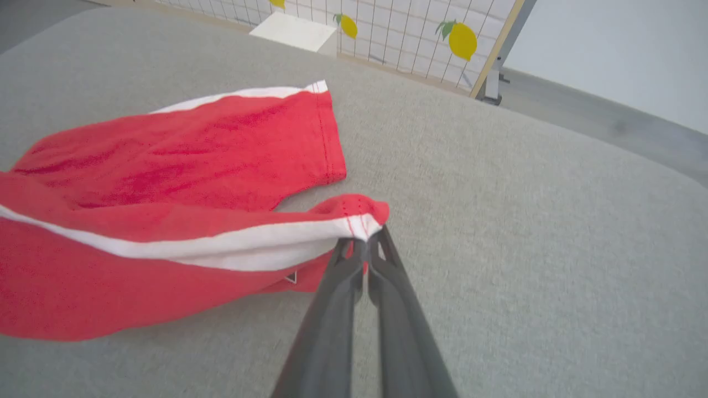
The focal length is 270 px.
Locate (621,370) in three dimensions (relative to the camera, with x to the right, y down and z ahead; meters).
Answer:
(0.207, 0.134, 0.200)

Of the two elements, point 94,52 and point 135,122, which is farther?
point 94,52

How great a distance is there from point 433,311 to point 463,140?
0.635 feet

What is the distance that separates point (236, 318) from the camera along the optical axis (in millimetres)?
204

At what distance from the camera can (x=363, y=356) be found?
19.2 centimetres

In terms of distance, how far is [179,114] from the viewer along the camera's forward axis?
0.28 metres

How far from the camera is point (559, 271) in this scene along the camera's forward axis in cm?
23.6

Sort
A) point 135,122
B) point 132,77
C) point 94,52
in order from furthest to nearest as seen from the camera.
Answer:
point 94,52, point 132,77, point 135,122

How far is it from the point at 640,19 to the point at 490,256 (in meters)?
0.90

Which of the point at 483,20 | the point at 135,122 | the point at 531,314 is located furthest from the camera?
the point at 483,20

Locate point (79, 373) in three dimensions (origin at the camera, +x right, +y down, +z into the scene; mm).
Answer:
(-199, 128, 186)

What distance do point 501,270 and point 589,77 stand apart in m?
0.93

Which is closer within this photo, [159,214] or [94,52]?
[159,214]

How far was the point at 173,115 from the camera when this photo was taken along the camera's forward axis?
0.927 ft

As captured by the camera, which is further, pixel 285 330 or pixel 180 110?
pixel 180 110

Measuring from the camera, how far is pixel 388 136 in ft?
1.00

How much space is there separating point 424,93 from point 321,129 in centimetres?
15.8

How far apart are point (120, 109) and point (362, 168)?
0.28 metres

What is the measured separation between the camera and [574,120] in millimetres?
867

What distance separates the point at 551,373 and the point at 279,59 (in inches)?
17.29

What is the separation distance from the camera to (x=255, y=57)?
36.9 cm

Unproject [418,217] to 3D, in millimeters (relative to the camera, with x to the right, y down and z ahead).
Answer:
(60, 18, 251)

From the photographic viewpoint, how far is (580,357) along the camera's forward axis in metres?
0.20
